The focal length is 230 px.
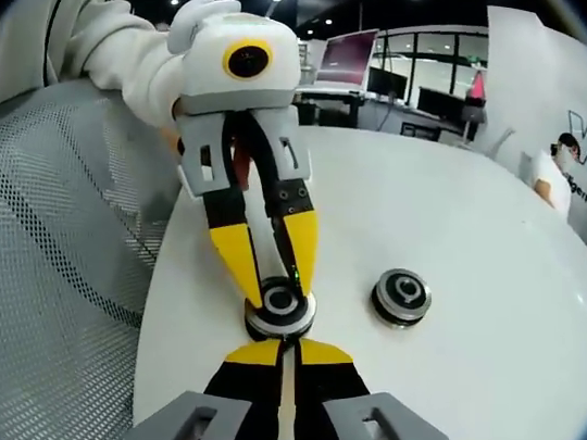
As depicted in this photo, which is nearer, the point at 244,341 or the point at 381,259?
the point at 244,341

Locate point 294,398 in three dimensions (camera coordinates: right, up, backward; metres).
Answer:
(0.001, -0.092, -0.093)

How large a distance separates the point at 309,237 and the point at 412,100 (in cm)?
434.9

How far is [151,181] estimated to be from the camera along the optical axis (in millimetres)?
259

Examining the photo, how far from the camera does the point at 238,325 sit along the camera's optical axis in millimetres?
128

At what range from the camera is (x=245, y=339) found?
120mm

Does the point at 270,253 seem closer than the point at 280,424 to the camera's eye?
No

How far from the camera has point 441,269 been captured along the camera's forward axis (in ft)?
0.582

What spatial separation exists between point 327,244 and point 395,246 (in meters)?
0.067

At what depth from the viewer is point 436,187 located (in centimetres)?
33.4

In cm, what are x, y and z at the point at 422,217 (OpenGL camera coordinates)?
(15.7, 0.4, -24.9)

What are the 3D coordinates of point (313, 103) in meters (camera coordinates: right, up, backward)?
(0.332, 1.871, -3.355)

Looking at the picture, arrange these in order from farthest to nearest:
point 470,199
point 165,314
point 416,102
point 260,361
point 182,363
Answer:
1. point 416,102
2. point 470,199
3. point 165,314
4. point 182,363
5. point 260,361

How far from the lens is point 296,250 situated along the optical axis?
123mm

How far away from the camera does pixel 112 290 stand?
0.149 meters

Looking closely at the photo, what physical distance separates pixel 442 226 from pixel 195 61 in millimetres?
290

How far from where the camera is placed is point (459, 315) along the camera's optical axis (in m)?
0.135

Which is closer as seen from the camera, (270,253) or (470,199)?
(270,253)

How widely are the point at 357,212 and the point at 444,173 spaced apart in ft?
1.036

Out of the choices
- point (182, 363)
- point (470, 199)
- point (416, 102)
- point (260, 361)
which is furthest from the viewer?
point (416, 102)

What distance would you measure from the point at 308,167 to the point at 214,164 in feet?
0.185

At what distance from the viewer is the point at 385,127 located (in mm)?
1968

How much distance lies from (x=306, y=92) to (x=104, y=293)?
639mm
